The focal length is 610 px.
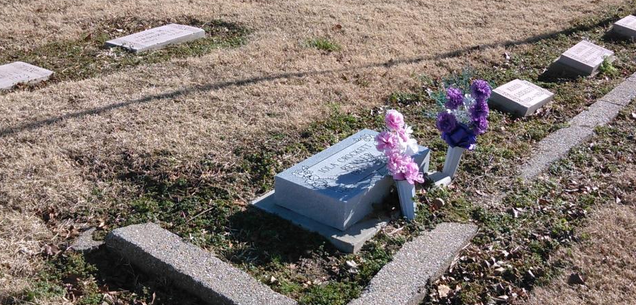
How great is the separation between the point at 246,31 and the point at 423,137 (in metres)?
3.70

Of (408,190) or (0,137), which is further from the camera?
(0,137)

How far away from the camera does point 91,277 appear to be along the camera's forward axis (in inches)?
140

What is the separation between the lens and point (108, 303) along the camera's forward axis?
3390mm

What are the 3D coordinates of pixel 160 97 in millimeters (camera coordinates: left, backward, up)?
(1557, -6004, 543)

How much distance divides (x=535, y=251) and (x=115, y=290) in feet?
8.57

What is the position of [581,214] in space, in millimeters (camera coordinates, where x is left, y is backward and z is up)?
(-1883, -4317, -443)

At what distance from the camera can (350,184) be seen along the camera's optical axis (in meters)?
4.00

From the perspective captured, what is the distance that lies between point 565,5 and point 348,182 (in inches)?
323

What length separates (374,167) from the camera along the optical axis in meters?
4.21

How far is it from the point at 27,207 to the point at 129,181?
0.72 meters

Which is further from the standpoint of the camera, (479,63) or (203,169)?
(479,63)

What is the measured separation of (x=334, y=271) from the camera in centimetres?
368

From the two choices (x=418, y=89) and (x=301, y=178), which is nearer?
(x=301, y=178)

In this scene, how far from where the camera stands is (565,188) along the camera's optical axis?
4.70m

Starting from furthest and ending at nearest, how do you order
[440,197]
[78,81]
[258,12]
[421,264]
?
[258,12], [78,81], [440,197], [421,264]

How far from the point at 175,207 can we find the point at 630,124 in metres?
4.40

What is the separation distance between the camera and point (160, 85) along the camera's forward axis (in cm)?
629

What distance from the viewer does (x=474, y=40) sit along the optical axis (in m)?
8.43

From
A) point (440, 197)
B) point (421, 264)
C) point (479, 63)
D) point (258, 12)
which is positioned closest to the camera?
point (421, 264)

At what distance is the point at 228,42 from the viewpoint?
25.8ft

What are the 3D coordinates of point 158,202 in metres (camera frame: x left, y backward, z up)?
(1.14, -4.33, -0.36)

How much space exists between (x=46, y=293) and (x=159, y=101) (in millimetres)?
2851
